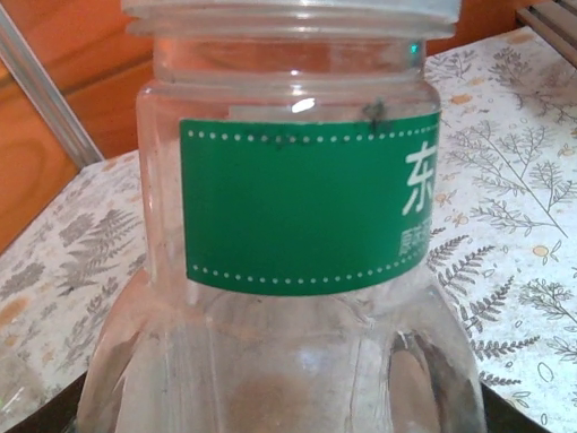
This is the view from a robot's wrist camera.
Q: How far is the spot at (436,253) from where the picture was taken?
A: 0.300 m.
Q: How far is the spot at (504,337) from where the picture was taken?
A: 0.236 m.
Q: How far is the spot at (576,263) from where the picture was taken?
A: 0.255 m.
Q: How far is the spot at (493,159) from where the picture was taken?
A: 0.357 m.
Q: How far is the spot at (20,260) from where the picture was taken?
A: 0.546 m.
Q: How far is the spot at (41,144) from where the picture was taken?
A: 0.737 m.
